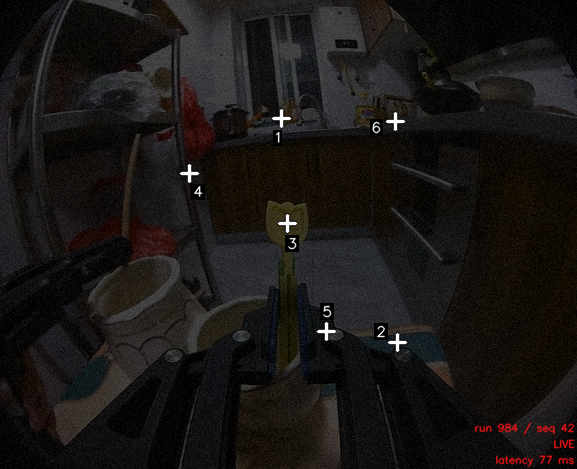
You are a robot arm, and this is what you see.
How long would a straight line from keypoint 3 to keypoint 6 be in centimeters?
My estimate is 170.1 cm.
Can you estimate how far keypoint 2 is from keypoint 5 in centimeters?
About 17.7 cm, straight-line.
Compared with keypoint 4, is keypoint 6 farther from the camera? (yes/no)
Yes
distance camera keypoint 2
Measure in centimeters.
That's 20.3 cm.
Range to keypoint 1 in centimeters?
Depth: 182.2 cm.
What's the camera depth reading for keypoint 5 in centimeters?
I'd say 8.1 cm.
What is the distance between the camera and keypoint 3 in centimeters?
Its depth is about 12.2 cm.
